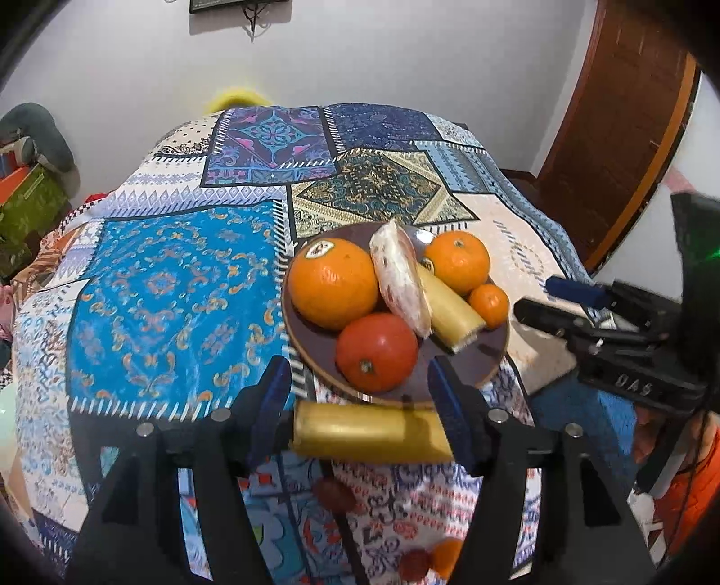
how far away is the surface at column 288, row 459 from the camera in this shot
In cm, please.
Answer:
15.2
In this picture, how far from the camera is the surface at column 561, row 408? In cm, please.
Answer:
19.0
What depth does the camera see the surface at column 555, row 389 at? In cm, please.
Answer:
20.0
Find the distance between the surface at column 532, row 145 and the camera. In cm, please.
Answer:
157.1
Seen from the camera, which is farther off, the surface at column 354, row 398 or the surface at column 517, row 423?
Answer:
surface at column 354, row 398
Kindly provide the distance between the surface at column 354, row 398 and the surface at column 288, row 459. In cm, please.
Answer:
6.3
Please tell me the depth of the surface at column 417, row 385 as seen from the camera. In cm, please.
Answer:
18.3
